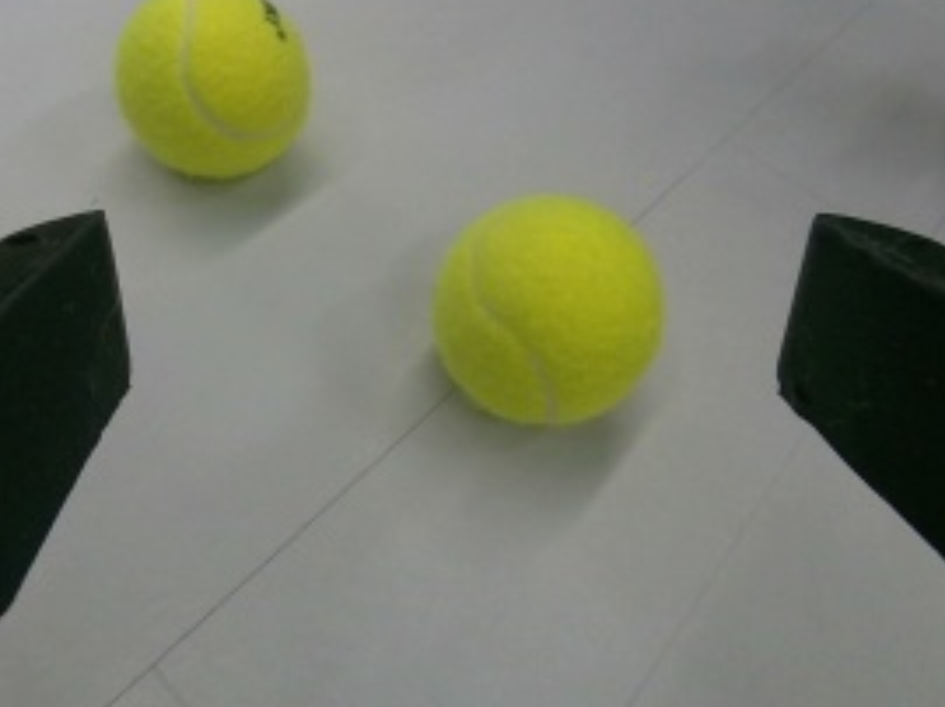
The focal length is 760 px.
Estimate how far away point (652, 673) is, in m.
0.198
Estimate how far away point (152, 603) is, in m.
0.191
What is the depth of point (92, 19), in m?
0.329
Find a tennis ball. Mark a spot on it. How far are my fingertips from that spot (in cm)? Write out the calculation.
Where the fingertips would meet: pixel (439, 282), depth ≈ 10.8 cm
Tennis ball: pixel (211, 57), depth ≈ 23.7 cm
Forward = object depth − fingertip depth = 23.7 − 10.8 = 12.9 cm
Right of the fingertips ≈ -6.5 cm
Down from the fingertips ≈ -7.6 cm
Total distance = √(forward² + right² + down²) = √(12.9² + (-6.5)² + (-7.6)²) = 16.3 cm
